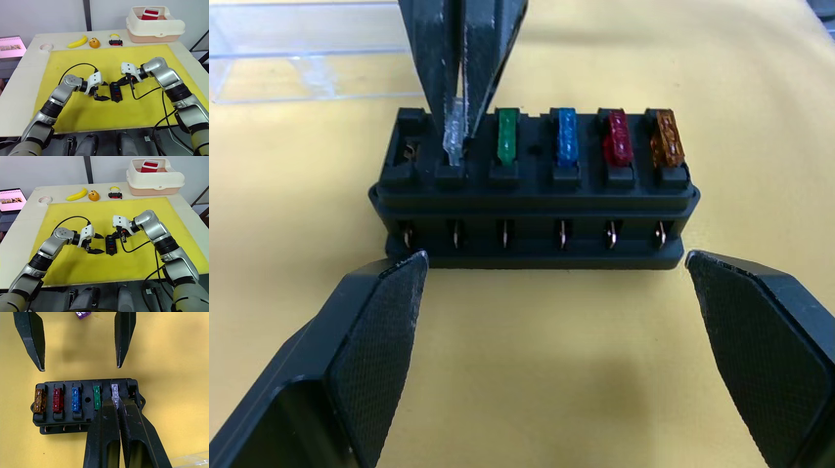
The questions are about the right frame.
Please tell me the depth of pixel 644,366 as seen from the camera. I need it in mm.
108 mm.
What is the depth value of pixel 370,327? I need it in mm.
67 mm.
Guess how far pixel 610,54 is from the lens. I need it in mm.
187 mm.
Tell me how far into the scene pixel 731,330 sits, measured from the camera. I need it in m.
0.079 m.
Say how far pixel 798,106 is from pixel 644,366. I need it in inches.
5.6 in.
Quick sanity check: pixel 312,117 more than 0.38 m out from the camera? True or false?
False.
